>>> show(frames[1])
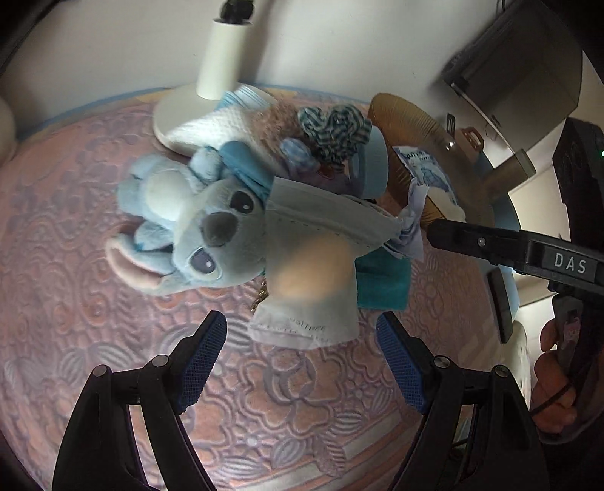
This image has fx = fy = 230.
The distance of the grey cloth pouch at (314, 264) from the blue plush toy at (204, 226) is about 70 millimetres.
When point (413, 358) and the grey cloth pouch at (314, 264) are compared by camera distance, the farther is the grey cloth pouch at (314, 264).
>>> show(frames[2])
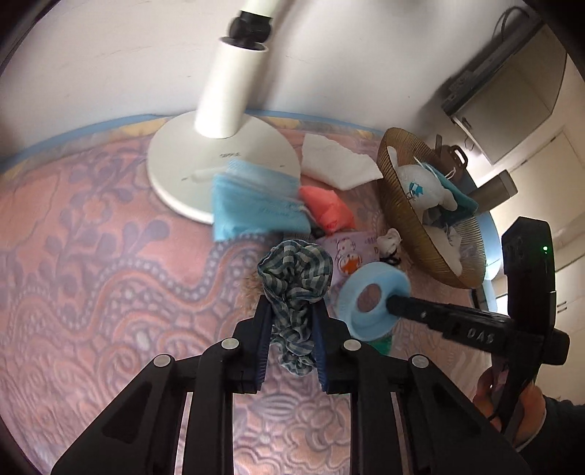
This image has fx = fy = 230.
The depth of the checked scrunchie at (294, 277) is 107 millimetres.
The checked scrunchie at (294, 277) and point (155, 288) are 101 millimetres apart.
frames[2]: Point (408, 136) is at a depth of 305 millimetres.
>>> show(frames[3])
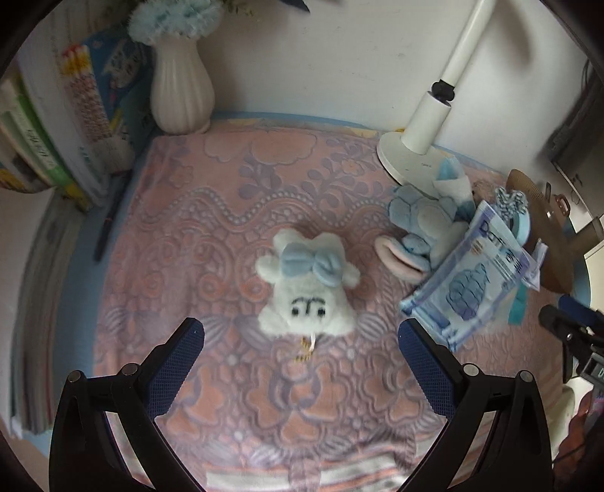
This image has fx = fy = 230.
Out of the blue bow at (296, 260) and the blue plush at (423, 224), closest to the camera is the blue bow.
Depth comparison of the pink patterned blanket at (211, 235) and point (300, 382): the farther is the pink patterned blanket at (211, 235).
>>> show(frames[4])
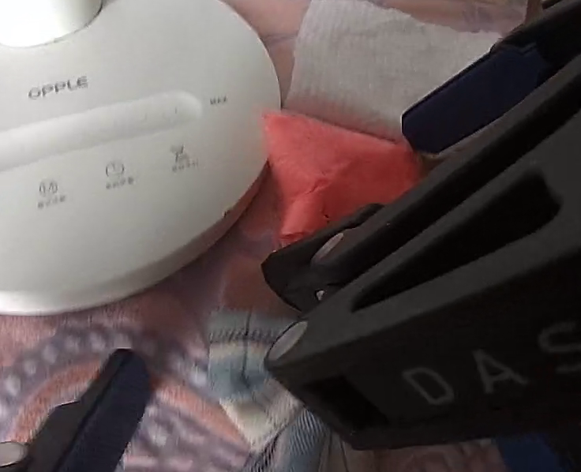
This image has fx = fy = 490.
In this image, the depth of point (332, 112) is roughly 173 millimetres.
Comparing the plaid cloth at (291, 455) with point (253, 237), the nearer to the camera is the plaid cloth at (291, 455).
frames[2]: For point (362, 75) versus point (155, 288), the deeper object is point (362, 75).
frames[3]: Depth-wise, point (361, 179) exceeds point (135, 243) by 77 millimetres.
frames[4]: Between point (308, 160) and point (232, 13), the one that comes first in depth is point (308, 160).
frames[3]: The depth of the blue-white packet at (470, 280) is 173 millimetres.
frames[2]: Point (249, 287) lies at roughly 167 millimetres from the camera.
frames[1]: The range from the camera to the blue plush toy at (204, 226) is 128 millimetres.
